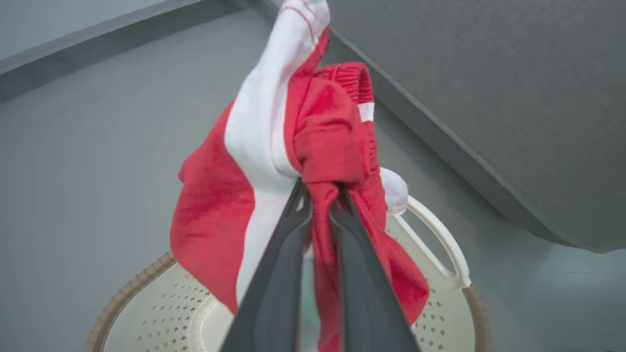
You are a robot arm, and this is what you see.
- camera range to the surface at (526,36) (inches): 8.5
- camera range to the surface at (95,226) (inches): 13.4
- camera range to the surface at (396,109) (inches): 15.5
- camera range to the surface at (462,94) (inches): 11.3
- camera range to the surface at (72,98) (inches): 17.1
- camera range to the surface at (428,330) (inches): 10.3
